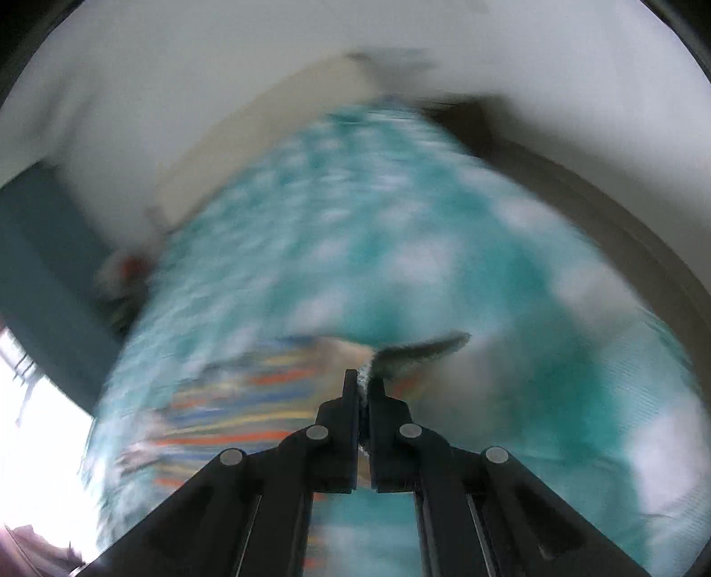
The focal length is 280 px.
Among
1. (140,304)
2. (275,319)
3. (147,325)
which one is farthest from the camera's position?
(140,304)

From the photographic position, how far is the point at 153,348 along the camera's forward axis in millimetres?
791

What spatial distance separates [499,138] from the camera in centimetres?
114.0

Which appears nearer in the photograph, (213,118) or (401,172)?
(401,172)

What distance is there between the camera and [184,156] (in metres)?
1.361

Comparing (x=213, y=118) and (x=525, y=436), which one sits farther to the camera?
(x=213, y=118)

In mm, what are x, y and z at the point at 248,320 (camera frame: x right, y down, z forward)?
(-211, 62, 518)

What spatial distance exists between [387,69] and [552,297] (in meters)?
1.586

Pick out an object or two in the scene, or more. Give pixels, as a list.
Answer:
- sweater [420,351]

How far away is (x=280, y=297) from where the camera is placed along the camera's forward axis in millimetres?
515

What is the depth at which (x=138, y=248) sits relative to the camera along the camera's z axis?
189.8 centimetres

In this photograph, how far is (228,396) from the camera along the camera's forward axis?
0.381 m

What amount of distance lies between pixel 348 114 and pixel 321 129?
0.147 metres

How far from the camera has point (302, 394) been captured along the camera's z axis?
1.019 ft

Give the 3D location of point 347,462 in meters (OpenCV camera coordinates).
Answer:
(-0.003, 0.052, 0.071)

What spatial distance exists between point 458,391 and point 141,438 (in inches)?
27.10

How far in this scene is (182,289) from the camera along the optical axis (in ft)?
3.590

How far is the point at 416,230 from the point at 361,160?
614 millimetres
